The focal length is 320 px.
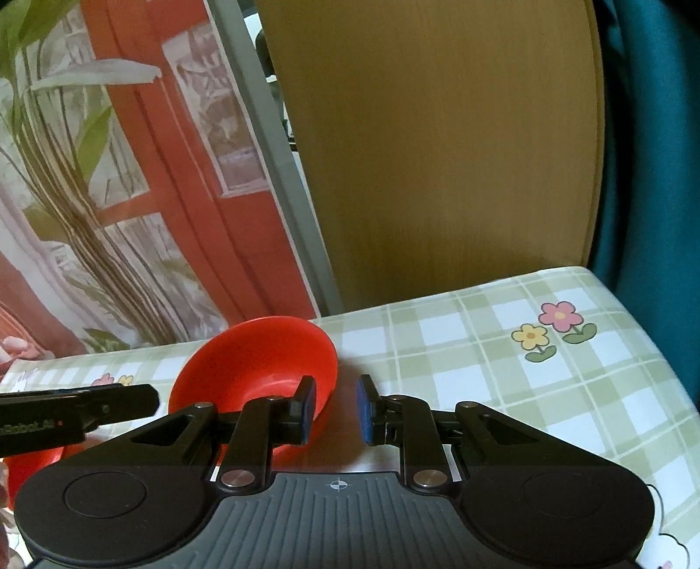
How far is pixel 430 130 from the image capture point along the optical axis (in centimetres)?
22.9

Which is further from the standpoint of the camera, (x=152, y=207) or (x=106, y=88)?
(x=152, y=207)

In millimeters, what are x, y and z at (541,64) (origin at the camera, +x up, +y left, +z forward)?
(195, -170, 167)

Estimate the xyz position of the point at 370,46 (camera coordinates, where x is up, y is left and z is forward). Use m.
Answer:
(0.196, -0.029, 0.188)

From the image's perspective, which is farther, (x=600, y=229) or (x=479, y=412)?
(x=600, y=229)

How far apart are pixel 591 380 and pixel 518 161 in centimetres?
19.1

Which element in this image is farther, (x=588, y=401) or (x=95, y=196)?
(x=95, y=196)

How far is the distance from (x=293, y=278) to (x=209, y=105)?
0.177 metres

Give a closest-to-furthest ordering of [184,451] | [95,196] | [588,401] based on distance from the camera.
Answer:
[184,451] < [588,401] < [95,196]

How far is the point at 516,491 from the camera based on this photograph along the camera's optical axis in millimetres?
47

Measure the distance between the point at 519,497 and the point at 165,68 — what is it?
0.306m

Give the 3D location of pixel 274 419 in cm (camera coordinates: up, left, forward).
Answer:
(-3.3, 1.7, 8.7)

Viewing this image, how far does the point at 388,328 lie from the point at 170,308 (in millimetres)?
253

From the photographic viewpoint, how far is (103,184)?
0.238 metres

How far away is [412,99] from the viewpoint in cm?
21.4

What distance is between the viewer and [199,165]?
0.783 ft

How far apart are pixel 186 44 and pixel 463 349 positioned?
0.319 m

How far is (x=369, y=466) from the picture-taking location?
18.0 cm

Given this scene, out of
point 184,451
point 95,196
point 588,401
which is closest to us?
point 184,451

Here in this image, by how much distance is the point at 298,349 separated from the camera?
21.1cm

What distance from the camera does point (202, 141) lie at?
0.225 m

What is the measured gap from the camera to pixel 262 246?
0.947 ft

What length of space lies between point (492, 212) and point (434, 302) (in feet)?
0.336
